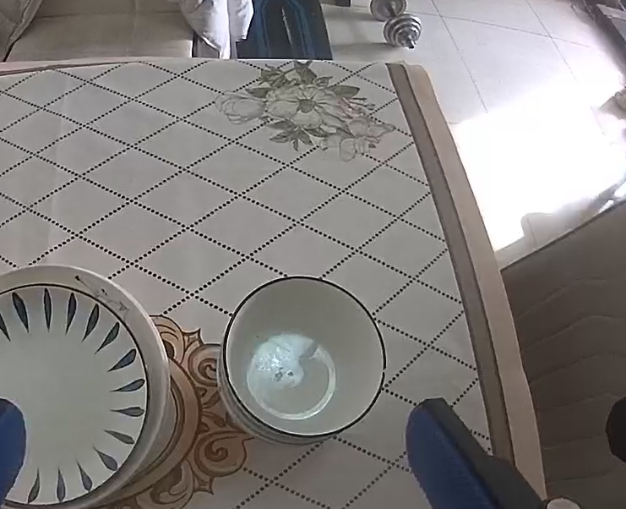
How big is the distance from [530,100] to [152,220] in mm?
1749

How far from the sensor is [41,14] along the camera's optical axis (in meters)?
0.943

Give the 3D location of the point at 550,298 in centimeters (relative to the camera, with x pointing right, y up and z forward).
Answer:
(33.9, -6.0, 67.8)

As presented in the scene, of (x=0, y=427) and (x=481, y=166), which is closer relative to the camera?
(x=0, y=427)

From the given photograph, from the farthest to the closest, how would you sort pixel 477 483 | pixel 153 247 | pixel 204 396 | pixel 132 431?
pixel 153 247 > pixel 204 396 > pixel 132 431 > pixel 477 483

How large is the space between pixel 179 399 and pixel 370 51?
1.585 metres

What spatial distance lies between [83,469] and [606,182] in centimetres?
192.6

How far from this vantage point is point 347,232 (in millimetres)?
512

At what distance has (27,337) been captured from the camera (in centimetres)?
37.8

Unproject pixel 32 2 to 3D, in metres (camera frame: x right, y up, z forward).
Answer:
(-0.570, 0.546, 0.885)

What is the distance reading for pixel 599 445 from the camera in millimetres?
554

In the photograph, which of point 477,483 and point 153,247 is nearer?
point 477,483

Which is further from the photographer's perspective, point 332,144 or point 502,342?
point 332,144

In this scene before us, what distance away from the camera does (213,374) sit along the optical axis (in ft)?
1.392

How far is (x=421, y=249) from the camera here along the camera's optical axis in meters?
0.520

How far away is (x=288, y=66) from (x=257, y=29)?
101.1cm

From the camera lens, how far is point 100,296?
39.5 cm

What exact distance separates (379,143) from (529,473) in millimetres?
380

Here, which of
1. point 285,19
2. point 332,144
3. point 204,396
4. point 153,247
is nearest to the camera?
point 204,396

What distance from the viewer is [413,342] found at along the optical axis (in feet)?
1.555

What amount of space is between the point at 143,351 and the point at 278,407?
11.1cm

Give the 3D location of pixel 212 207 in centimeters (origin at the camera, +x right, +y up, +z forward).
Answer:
(-9.7, 4.6, 49.4)

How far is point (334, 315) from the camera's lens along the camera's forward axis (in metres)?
0.385
